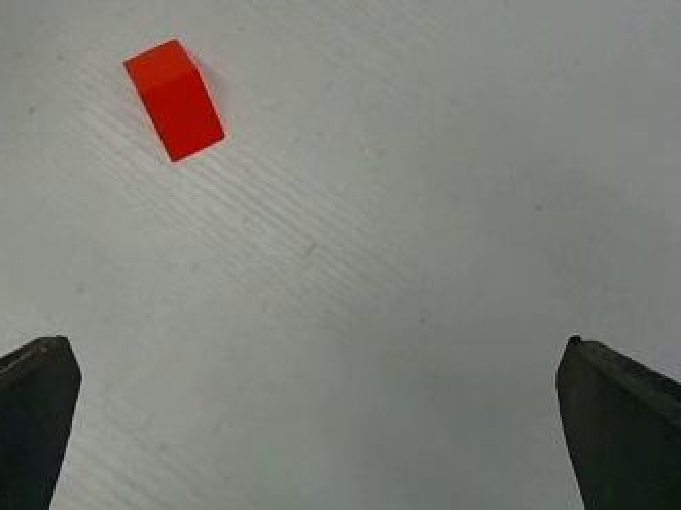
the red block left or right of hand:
Left.
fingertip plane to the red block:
17.4cm.
